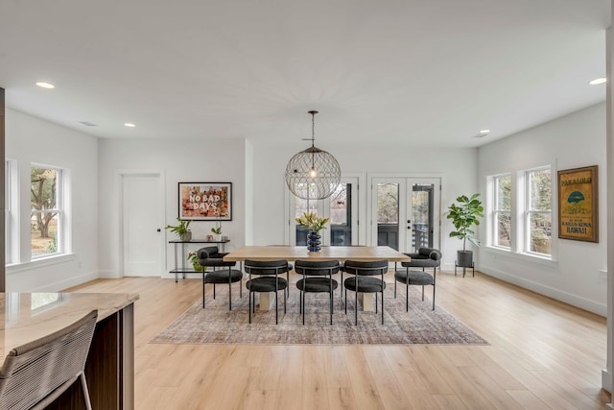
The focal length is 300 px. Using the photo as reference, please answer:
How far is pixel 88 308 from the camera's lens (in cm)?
146

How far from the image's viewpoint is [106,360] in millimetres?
1547

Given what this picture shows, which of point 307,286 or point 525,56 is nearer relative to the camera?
point 525,56

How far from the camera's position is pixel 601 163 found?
371 cm

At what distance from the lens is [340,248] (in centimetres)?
437

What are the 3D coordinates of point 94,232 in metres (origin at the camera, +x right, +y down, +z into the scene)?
(-4.00, 0.52, 5.57)

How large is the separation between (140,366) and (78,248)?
3.76 metres

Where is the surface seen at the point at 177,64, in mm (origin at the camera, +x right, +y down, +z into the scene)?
(-1182, -1273, 2689)

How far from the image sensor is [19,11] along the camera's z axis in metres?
1.95

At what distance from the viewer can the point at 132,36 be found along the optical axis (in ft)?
7.31

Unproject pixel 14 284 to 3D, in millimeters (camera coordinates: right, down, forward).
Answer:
(-3980, 1085, 4031)

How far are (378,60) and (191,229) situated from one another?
455 cm

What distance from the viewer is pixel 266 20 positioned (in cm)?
206

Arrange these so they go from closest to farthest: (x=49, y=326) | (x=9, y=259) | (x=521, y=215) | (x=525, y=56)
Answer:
1. (x=49, y=326)
2. (x=525, y=56)
3. (x=9, y=259)
4. (x=521, y=215)

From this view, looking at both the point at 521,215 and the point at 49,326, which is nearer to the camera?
the point at 49,326

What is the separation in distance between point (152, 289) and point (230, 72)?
3873 millimetres

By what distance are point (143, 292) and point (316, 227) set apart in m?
3.08

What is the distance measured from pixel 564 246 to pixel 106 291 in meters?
6.91

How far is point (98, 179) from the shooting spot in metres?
5.69

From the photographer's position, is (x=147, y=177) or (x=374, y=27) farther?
(x=147, y=177)

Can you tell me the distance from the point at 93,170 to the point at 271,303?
4318 mm

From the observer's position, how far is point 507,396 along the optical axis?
85.4 inches

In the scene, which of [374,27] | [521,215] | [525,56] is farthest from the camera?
[521,215]
